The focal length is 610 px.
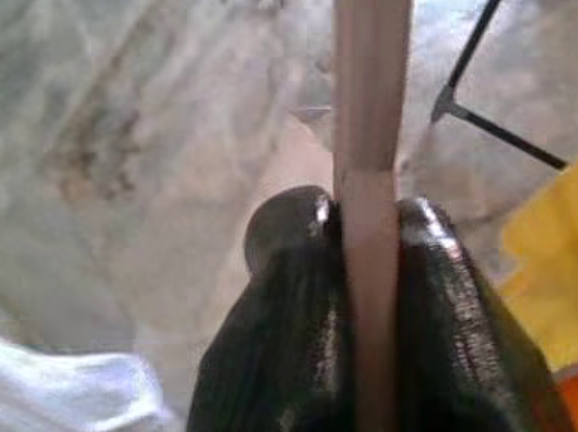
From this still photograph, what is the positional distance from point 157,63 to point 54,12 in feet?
0.67

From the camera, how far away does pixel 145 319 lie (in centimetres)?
79.5

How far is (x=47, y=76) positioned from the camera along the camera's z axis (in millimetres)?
983

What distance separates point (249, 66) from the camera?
1.04 meters

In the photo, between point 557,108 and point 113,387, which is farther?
point 557,108

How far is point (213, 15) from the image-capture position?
109.7cm

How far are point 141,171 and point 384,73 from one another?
2.851 ft

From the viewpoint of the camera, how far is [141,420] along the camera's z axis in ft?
2.38

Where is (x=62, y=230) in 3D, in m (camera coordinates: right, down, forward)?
(-0.306, 0.020, 0.850)

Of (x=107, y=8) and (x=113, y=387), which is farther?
(x=107, y=8)

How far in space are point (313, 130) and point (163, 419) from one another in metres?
0.49

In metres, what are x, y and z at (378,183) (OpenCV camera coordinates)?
(0.011, -0.004, 0.076)

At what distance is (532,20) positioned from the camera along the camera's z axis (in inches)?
47.34

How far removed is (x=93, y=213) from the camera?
86.7cm

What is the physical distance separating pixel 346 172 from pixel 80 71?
1003mm

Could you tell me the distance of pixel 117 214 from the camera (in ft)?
2.85

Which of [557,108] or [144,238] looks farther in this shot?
[557,108]
